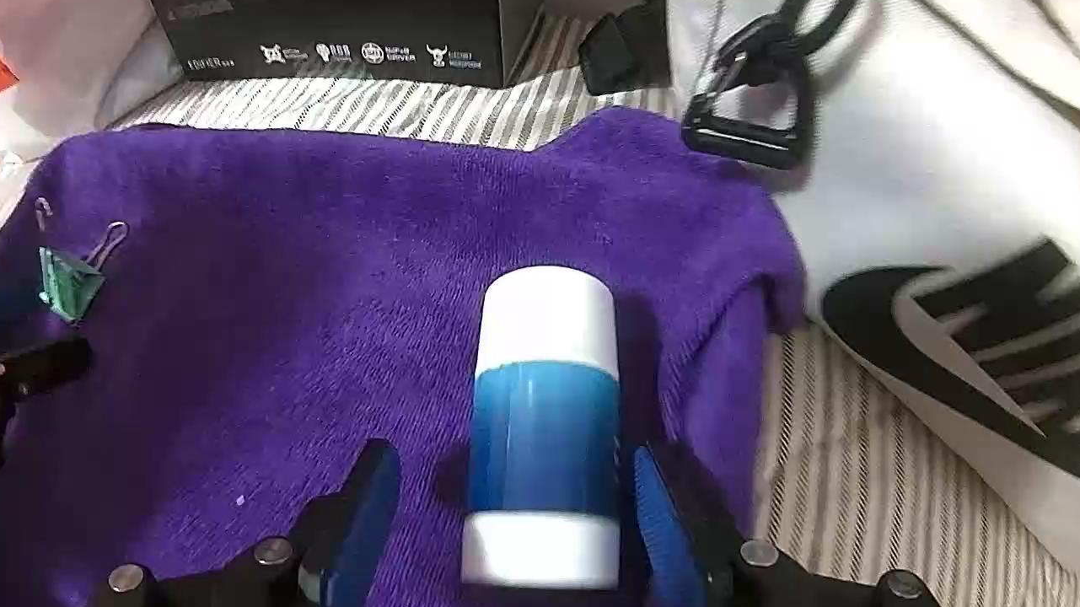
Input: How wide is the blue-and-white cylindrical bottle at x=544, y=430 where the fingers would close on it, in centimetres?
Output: 3.5
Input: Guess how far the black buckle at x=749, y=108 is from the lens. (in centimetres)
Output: 10.9
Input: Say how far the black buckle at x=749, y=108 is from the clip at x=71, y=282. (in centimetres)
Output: 25.2
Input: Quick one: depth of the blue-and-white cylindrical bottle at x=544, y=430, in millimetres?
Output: 110
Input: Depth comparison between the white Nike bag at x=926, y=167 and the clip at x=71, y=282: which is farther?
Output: clip
